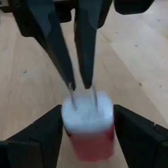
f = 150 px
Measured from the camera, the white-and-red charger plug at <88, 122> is 8cm away.
